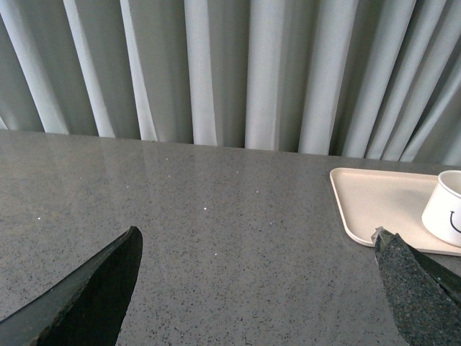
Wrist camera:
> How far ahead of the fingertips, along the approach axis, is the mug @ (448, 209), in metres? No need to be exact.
0.24 m
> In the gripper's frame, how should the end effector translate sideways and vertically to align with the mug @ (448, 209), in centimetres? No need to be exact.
Right: 29 cm / down: 17 cm
